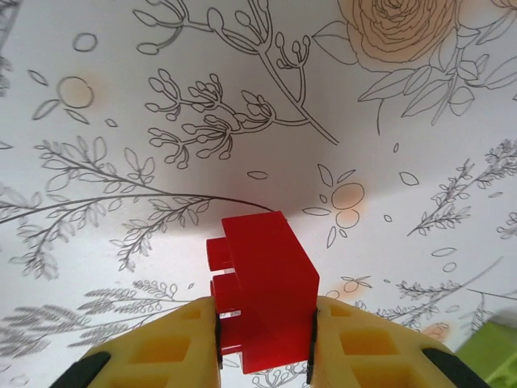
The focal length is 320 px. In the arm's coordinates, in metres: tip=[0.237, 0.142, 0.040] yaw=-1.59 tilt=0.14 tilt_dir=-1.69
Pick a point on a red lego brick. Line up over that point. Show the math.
Red lego brick: at (266, 275)
Going straight down, the gripper lands at: (264, 313)
Gap right in the image: about 0.001 m
Gap up in the image: about 0.020 m
Image right, in the arm's axes = (cos(yaw), sin(yaw)) = (cos(-1.59), sin(-1.59)) = (-0.019, -1.000)
Image up, in the arm's axes = (-sin(yaw), cos(yaw)) = (1.000, -0.019)
Move = gap right * image right + gap up * image up = 0.001 * (-0.019, -1.000) + 0.020 * (1.000, -0.019) = (0.020, -0.001) m
Target = tip + move = (0.237, 0.142) + (0.020, -0.001) = (0.257, 0.141) m
Distance to move = sqrt(0.020^2 + (-0.001)^2) = 0.02002 m
Lined up already (within 0.02 m)? 0.02002 >= 0.02, so no
